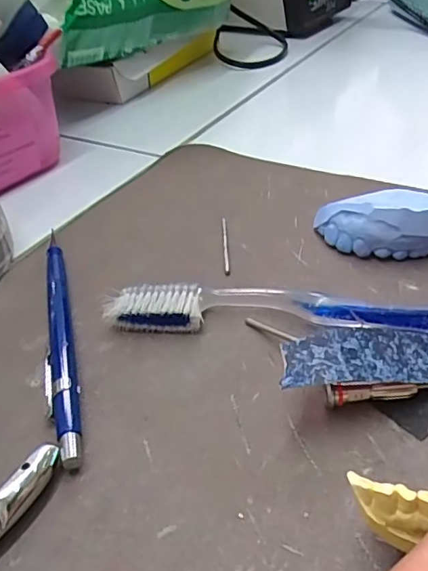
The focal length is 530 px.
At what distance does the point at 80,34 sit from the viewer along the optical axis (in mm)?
361

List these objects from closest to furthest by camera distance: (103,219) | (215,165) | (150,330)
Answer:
(150,330) → (103,219) → (215,165)

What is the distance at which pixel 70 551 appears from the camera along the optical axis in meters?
0.15

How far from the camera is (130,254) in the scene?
0.852 feet

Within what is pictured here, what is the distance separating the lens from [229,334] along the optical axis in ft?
0.69

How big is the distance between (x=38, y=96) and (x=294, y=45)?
0.872 feet

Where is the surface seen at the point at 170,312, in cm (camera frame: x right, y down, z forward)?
(-1.6, 1.0, 20.7)

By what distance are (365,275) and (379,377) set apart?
0.07 metres

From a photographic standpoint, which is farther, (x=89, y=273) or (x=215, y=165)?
(x=215, y=165)

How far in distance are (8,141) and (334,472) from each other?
0.26m

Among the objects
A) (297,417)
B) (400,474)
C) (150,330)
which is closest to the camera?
(400,474)

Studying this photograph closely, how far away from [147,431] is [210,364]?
1.36 inches

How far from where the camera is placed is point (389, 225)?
22.1 centimetres

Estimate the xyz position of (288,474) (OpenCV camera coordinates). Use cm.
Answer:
(2.2, 5.7, 16.0)

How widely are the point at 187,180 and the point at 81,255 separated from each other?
7.9cm

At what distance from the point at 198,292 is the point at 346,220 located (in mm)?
74

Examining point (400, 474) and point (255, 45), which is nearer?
point (400, 474)

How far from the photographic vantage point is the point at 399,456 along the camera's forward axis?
159 millimetres

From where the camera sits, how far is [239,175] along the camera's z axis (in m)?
0.31

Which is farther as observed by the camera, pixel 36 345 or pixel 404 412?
pixel 36 345

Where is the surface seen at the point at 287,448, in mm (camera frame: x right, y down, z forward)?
(23, 51, 167)

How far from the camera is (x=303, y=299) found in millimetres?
207

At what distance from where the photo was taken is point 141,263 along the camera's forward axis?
252 millimetres
